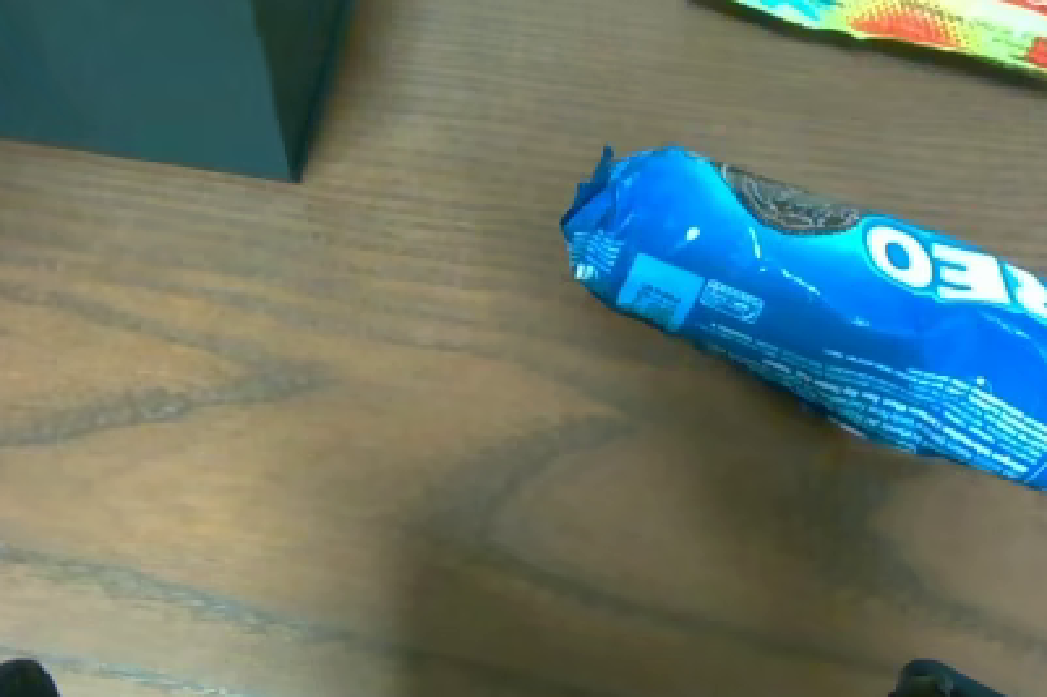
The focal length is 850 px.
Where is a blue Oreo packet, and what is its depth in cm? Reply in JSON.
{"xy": [936, 345], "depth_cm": 19.1}
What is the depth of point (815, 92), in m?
0.27
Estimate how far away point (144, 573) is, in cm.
20.2
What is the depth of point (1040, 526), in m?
0.21
